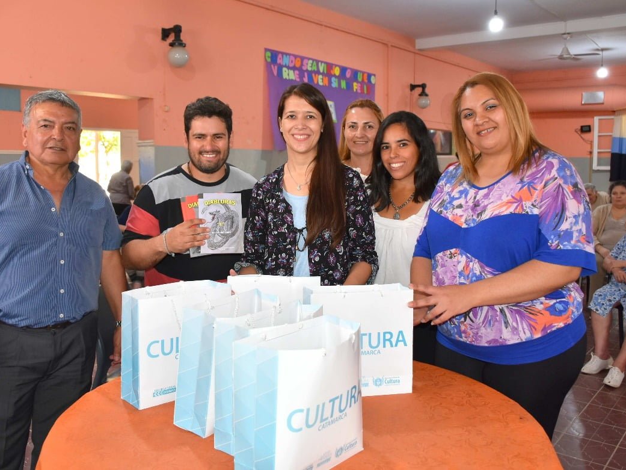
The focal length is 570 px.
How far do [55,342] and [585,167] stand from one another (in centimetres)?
1422

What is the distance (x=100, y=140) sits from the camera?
1411 cm

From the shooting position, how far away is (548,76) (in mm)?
13569

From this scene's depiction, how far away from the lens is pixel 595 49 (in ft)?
36.9

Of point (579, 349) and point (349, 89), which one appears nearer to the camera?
point (579, 349)

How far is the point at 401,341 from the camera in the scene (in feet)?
5.22

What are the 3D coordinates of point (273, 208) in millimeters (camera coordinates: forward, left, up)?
(2114, 148, 98)

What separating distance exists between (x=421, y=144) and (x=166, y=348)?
1616 millimetres

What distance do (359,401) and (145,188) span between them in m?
1.58

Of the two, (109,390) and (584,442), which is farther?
(584,442)

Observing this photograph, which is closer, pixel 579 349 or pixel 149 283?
pixel 579 349

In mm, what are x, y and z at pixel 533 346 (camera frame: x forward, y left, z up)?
(1705, -652, -329)

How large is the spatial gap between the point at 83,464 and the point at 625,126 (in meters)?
14.2

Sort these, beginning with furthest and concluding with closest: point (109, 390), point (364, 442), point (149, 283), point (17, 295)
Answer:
1. point (149, 283)
2. point (17, 295)
3. point (109, 390)
4. point (364, 442)

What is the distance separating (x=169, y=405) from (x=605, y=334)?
4233 mm

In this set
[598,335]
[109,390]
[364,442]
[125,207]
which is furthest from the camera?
[125,207]

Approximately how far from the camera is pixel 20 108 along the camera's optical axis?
457 inches

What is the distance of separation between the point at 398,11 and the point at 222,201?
733 cm

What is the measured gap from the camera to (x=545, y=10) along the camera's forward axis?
8652 mm

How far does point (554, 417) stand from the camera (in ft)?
5.88

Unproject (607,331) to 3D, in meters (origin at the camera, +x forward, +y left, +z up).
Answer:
(4.68, -2.38, -0.78)

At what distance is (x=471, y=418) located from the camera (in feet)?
4.75

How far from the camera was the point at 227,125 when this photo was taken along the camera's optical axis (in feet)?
8.06
